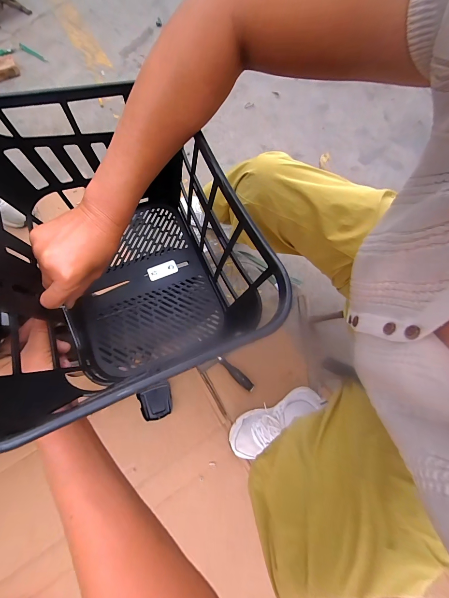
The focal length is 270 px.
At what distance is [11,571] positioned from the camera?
0.664 meters

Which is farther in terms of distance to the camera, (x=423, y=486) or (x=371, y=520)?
(x=371, y=520)

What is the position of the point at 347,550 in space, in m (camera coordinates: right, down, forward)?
(0.120, 0.253, 0.346)

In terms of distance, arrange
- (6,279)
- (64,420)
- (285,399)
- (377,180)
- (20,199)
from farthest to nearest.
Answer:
(377,180), (285,399), (20,199), (6,279), (64,420)

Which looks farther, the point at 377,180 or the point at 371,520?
the point at 377,180

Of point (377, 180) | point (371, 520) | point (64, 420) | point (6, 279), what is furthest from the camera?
point (377, 180)

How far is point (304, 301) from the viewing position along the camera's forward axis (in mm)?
885

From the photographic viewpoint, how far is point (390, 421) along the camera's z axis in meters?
0.286

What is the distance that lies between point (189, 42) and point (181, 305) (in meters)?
0.301

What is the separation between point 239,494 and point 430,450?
2.093ft

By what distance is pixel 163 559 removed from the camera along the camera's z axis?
0.812 feet

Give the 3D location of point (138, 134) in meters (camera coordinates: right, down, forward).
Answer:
(-0.084, -0.160, 0.231)

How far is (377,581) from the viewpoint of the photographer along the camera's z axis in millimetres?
334

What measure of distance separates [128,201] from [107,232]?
4.2cm

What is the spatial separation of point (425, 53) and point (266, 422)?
72.2 centimetres

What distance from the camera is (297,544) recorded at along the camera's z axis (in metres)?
0.356

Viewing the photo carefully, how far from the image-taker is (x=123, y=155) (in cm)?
24.2

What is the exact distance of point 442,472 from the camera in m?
0.217

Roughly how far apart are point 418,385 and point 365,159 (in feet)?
3.749

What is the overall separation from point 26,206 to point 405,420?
45.3 centimetres

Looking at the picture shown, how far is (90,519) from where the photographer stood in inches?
9.44

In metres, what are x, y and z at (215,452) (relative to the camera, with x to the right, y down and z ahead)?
(-0.039, 0.387, 0.786)

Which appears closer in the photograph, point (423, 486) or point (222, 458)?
point (423, 486)
